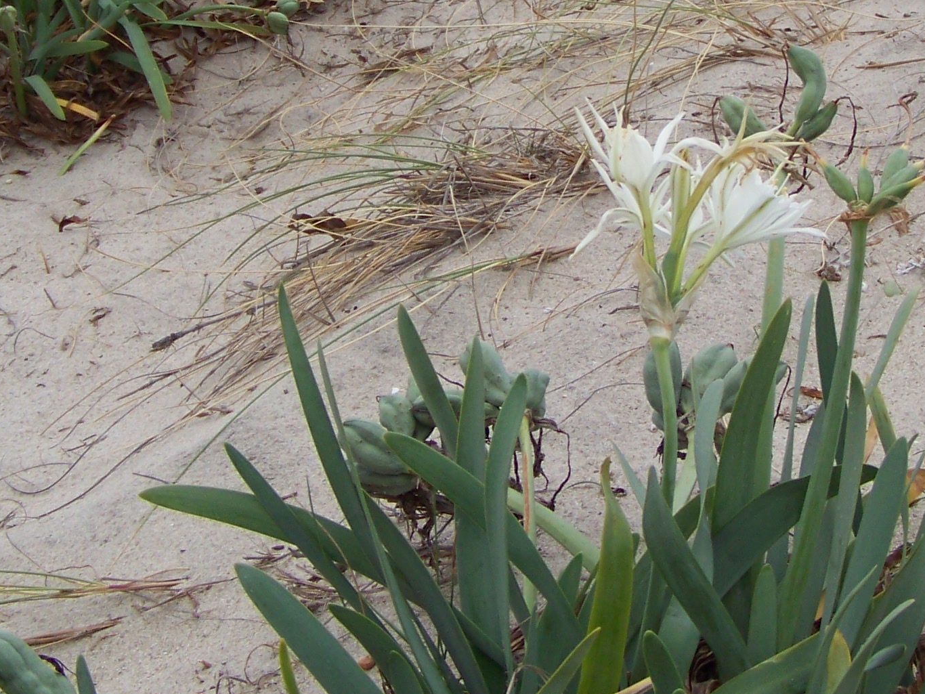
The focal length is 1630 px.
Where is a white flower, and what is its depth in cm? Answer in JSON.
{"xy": [686, 207], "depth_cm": 49.6}
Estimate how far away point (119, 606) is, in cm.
76.0
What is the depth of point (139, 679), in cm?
71.3
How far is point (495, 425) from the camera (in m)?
0.58
